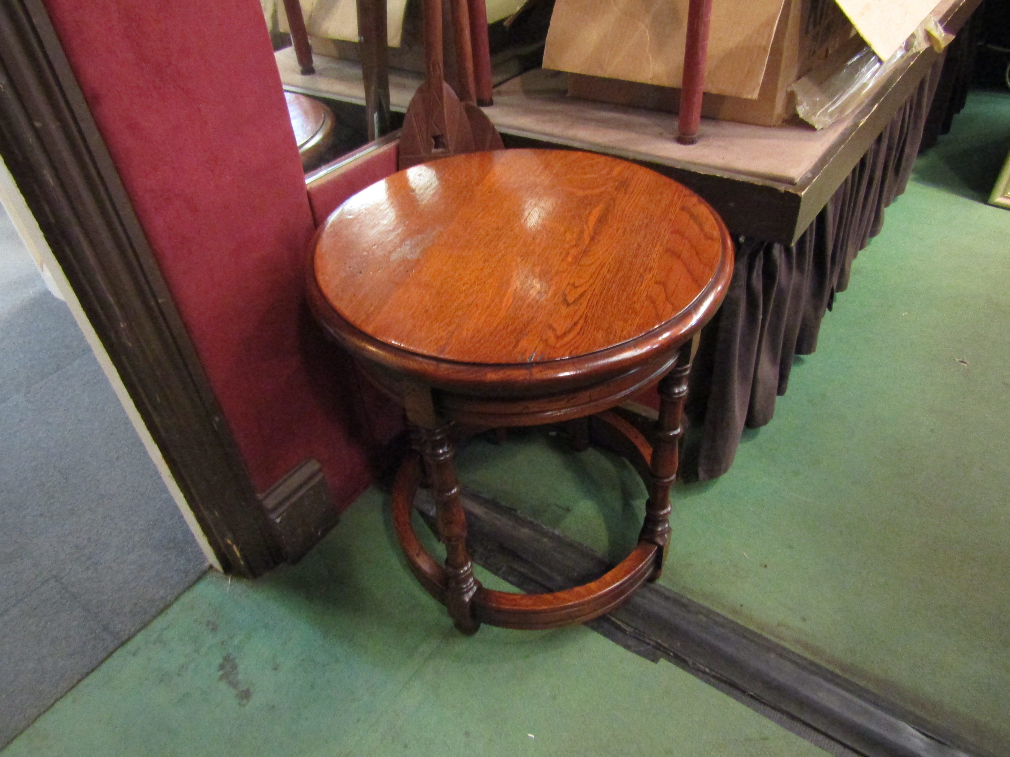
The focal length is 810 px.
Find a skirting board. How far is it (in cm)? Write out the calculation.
Position in the image: (300, 510)
Edges: (292, 563), (307, 459)
Apparent size = √((307 - 292)² + (563 - 459)²) = 105 px
Real size ≈ 20.8 cm
Depth = focal length · real size / apparent size = 810 · 20.8 / 105 = 160.5 cm
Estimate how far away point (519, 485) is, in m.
1.789
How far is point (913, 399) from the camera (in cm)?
195.4
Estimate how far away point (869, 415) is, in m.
1.919
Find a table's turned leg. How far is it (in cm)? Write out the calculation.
Position in the image: (446, 508)
Edges: (422, 391), (471, 633)
Apparent size = √((471 - 422)² + (633 - 391)²) = 247 px
Real size ≈ 39.6 cm
Depth = focal length · real size / apparent size = 810 · 39.6 / 247 = 129.9 cm
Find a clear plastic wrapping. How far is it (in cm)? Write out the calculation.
Position in the image: (857, 75)
Edges: (796, 109), (941, 26)
Apparent size = √((941 - 796)² + (109 - 26)²) = 167 px
Real size ≈ 33.6 cm
Depth = focal length · real size / apparent size = 810 · 33.6 / 167 = 163.0 cm
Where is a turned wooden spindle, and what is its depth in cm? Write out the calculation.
Position in the image: (667, 456)
Edges: (651, 579), (685, 343)
Apparent size = √((685 - 651)² + (579 - 343)²) = 238 px
Real size ≈ 40.8 cm
Depth = focal length · real size / apparent size = 810 · 40.8 / 238 = 138.9 cm
